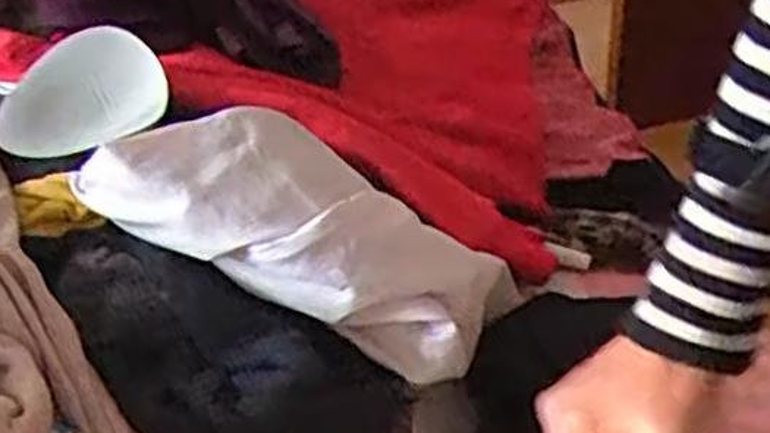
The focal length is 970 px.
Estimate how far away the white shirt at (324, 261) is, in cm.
65.2
